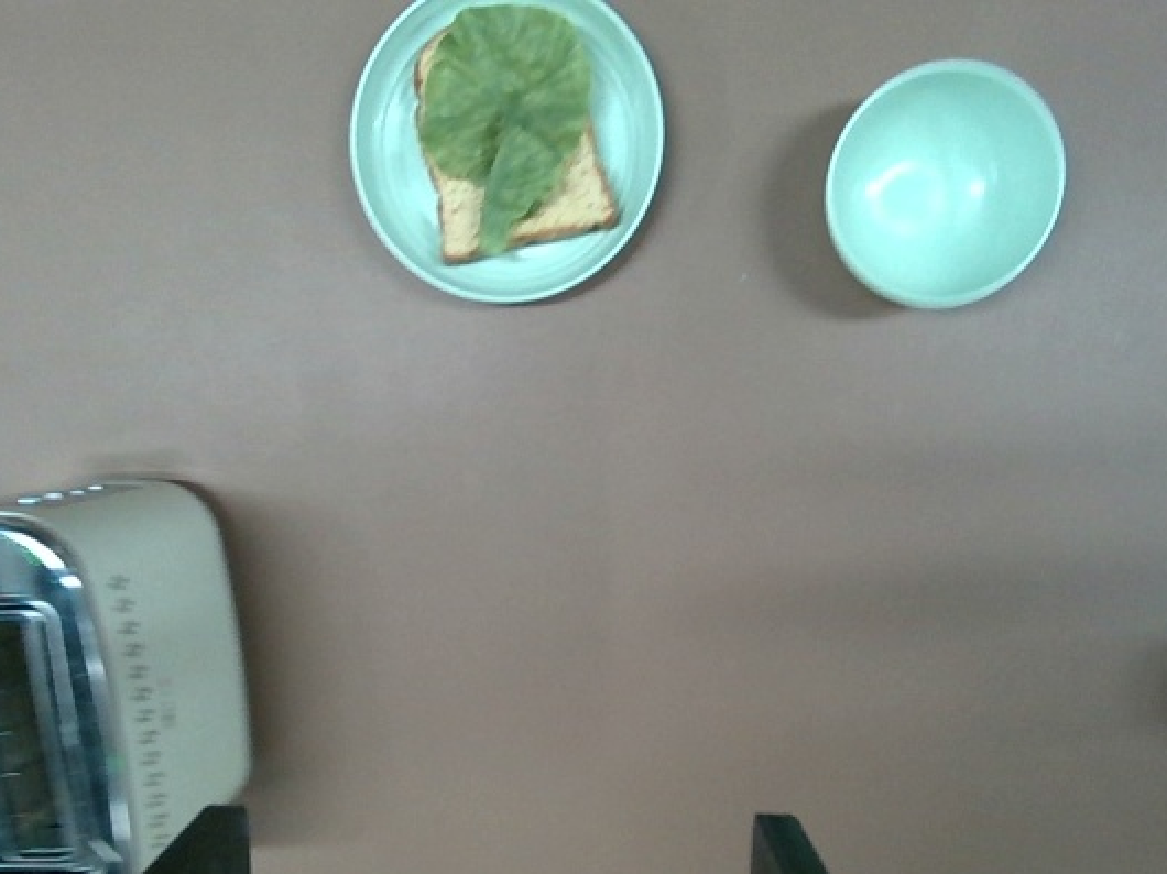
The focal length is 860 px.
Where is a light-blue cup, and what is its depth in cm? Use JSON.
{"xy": [947, 175], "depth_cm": 52.8}
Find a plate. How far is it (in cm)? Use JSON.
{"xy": [628, 115], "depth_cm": 53.9}
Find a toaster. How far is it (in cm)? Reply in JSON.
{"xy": [75, 606], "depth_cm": 45.1}
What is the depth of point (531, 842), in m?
0.65
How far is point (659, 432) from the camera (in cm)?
58.5
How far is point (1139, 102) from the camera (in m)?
0.53
